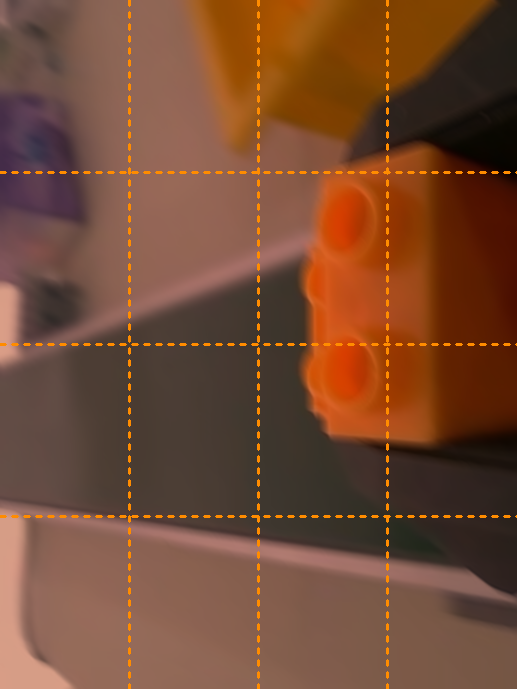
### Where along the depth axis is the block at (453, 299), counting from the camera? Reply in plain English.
68mm.

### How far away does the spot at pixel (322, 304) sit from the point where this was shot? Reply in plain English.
It's about 82mm away.

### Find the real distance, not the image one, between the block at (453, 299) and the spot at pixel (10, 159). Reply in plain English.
About 489mm apart.

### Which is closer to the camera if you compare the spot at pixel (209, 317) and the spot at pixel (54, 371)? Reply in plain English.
The closer one is the spot at pixel (209, 317).

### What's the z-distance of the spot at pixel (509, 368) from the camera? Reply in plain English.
About 72mm.

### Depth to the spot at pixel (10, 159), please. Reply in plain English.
494mm.

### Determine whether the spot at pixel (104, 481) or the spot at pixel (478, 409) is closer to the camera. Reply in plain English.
Going with the spot at pixel (478, 409).

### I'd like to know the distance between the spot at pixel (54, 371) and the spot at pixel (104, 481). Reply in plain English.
Around 83mm.

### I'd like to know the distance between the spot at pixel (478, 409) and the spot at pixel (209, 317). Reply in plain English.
My estimate is 161mm.

